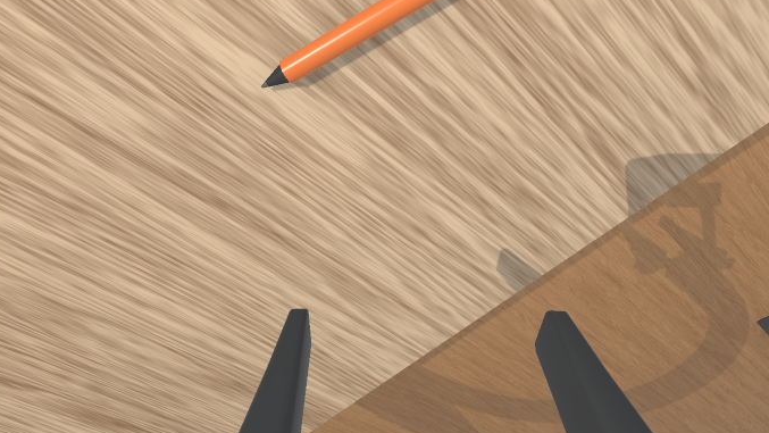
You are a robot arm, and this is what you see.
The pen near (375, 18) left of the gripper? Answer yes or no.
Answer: Yes
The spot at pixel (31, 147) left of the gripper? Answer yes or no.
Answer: Yes
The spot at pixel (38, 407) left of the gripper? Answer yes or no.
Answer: Yes
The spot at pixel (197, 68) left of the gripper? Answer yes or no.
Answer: Yes
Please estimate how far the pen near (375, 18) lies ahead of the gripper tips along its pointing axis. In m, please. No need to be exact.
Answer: 0.11 m
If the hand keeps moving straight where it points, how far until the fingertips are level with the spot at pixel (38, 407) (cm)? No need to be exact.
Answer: 12 cm
